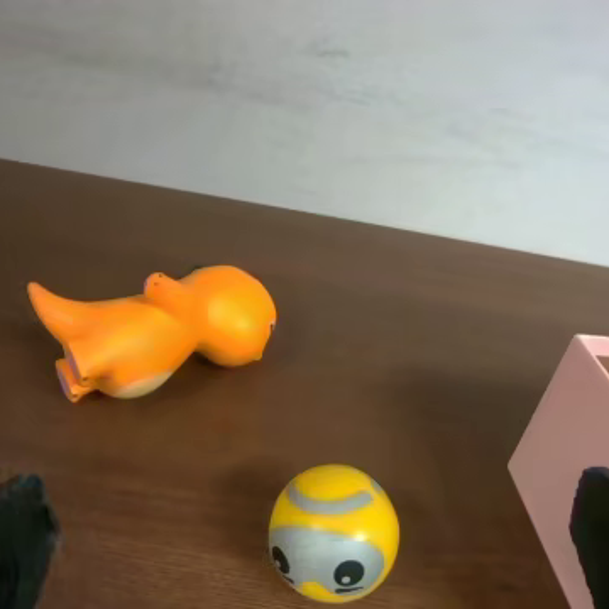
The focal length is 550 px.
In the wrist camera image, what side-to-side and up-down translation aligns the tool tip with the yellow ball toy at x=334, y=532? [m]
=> right 0.007 / down 0.110
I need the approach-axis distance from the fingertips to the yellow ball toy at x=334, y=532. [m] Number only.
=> 0.091
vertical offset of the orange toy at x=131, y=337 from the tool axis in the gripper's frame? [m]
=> down 0.078
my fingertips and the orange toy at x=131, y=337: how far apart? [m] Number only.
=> 0.236
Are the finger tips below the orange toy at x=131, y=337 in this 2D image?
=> yes
